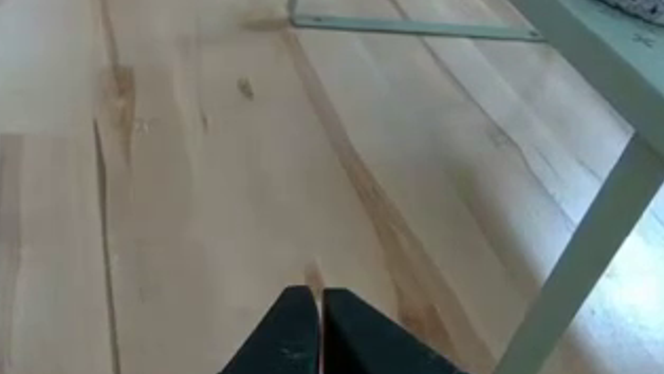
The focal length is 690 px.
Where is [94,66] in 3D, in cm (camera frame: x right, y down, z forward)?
(-13.0, -6.6, 36.6)

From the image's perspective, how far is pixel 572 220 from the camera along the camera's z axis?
36.2 cm

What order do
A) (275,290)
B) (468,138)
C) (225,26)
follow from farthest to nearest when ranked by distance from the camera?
(225,26)
(468,138)
(275,290)

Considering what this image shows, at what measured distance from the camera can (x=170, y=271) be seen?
26.9 centimetres

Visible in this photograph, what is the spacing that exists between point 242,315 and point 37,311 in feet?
0.248

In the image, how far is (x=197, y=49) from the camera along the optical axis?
15.92 inches

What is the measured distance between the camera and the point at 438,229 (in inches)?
13.04

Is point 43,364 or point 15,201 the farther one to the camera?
point 15,201

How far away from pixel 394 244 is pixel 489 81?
0.187m

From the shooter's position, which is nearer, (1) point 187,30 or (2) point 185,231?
(2) point 185,231

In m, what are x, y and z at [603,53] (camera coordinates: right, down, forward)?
(0.072, -0.035, 0.191)

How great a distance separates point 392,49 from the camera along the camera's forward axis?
461 mm

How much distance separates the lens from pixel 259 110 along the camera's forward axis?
0.370m

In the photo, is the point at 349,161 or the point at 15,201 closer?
the point at 15,201

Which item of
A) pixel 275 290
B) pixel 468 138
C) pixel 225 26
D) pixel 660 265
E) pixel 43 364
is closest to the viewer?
pixel 43 364

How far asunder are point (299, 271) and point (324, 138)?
0.100 metres

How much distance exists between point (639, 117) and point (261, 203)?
0.174m

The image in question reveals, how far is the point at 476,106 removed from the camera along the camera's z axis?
0.430m

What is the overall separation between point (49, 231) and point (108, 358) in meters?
0.067

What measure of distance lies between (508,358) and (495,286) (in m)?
0.072

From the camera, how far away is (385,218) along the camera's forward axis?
327 mm

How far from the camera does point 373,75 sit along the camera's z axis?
430 millimetres

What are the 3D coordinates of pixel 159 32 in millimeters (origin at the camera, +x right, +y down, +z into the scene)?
(-104, -93, 410)
